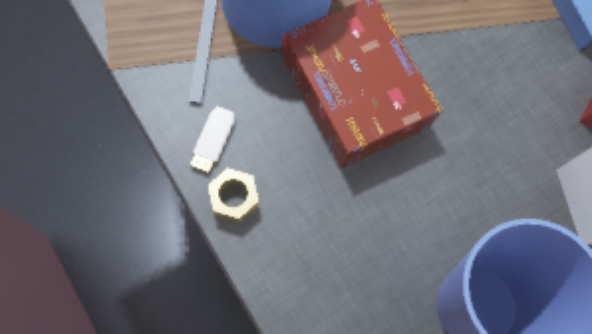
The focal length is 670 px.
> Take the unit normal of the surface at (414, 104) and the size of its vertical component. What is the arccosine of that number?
0°.
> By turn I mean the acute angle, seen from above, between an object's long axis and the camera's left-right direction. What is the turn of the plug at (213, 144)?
69°.
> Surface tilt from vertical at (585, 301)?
7°.
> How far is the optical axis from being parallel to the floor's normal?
17°.
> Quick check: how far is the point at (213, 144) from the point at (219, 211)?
0.05 metres.
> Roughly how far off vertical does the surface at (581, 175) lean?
0°.
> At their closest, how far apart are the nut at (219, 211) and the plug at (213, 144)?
0.01 metres.
